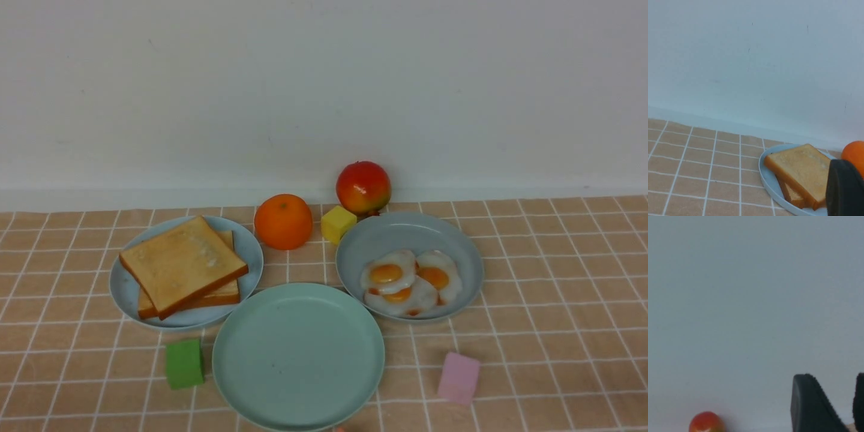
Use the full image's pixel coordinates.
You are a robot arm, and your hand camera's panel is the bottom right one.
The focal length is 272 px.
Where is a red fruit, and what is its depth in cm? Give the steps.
Pixel: (706, 422)
Edge pixels: (690, 421), (723, 421)
Apparent size = 723 - 690 = 33 px
True size ~ 7.0 cm
Depth = focal length * true size / apparent size = 272 * 7.0 / 33 = 57.7 cm
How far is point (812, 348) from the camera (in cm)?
57.5
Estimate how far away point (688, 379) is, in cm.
62.1
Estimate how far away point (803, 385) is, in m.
0.105
